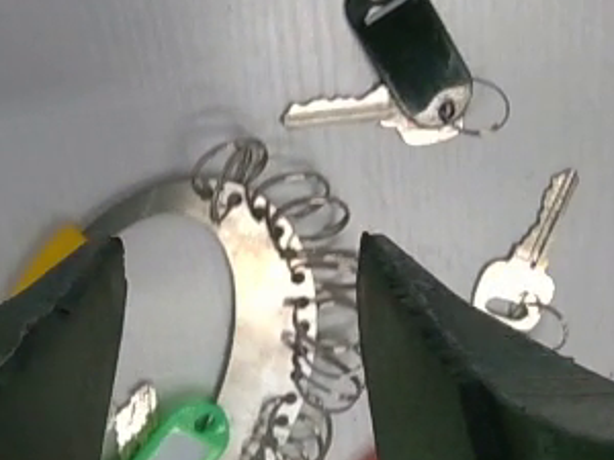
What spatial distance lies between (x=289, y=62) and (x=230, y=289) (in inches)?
2.70

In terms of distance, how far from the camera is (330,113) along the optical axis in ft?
0.734

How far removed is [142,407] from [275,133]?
9.1 cm

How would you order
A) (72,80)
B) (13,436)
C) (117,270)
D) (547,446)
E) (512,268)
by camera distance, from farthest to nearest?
(512,268) > (72,80) > (117,270) > (13,436) > (547,446)

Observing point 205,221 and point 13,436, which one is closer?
point 13,436

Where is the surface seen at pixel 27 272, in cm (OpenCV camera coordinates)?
(-7.8, 1.2, 22.0)

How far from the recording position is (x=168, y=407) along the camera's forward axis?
0.245 meters

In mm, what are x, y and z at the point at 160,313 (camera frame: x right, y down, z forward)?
(-43, 24, 234)

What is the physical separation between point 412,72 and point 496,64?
26 millimetres

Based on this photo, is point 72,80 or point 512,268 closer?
point 72,80

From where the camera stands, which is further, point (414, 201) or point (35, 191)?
point (414, 201)

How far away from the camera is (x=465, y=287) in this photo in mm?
254

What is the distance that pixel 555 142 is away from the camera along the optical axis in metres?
0.244

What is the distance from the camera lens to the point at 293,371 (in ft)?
0.819

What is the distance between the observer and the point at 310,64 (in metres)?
0.218

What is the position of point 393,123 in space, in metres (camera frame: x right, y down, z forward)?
(0.024, -0.030, 0.229)

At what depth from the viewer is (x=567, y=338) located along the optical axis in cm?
27.0

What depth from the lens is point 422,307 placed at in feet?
0.350

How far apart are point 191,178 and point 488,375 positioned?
148 millimetres

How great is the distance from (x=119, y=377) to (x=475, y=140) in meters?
0.126

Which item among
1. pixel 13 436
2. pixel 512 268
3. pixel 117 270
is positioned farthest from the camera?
pixel 512 268

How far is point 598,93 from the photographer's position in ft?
0.792

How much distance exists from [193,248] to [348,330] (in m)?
0.056
